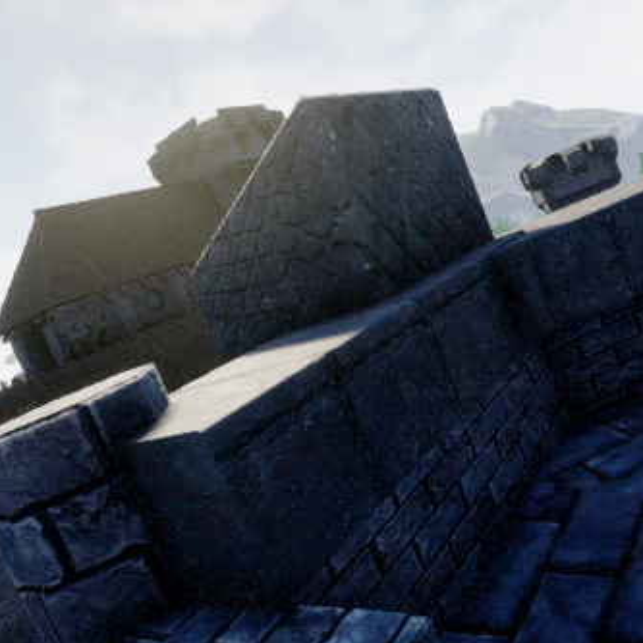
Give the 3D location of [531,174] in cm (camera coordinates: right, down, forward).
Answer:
(1725, -1207, 4918)

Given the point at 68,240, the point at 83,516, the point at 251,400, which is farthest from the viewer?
the point at 68,240

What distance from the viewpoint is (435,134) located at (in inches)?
138

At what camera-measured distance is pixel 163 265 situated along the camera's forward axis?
35618mm

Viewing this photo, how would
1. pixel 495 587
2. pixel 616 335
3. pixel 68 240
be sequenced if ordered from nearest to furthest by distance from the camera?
pixel 495 587
pixel 616 335
pixel 68 240

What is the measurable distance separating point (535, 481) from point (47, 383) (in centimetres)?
2856

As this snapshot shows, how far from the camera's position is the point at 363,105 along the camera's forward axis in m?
3.03

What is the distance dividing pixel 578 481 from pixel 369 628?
1.63 meters

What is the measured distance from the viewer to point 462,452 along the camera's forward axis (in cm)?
248

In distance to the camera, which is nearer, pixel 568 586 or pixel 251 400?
pixel 251 400

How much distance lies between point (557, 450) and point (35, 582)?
2.34 metres

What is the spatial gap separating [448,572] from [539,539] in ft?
1.38

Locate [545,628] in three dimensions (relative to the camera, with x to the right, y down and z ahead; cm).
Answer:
(71, 96, 192)

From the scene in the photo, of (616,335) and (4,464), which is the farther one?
(616,335)

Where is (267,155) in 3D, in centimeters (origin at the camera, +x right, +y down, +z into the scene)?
(-25, -79, 291)

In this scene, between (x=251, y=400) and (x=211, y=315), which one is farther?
(x=211, y=315)

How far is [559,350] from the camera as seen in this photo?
333 centimetres

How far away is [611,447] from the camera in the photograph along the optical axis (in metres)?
2.86

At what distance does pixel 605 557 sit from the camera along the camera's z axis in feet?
7.00

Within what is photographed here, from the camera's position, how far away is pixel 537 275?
3088 millimetres

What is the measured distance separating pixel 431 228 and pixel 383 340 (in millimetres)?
1184

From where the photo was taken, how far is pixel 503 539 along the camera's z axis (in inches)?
99.0

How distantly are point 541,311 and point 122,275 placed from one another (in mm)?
32943
